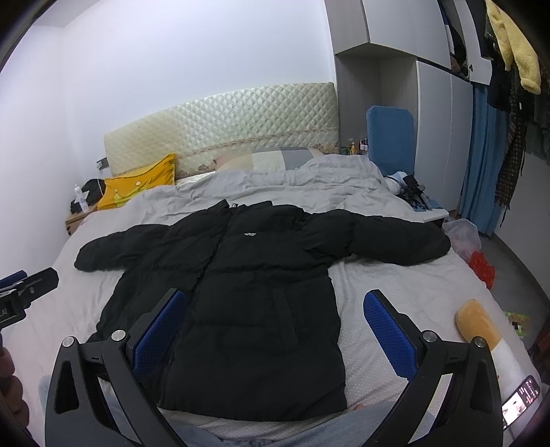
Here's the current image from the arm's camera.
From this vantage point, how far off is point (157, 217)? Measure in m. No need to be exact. 0.83 meters.
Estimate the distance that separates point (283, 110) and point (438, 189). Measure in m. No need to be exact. 1.32 meters.
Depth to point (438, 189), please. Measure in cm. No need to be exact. 125 centimeters.
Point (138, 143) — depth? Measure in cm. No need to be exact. 121 centimeters.
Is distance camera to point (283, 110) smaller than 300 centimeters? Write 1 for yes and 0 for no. 1
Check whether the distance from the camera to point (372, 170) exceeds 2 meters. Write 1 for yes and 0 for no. 0
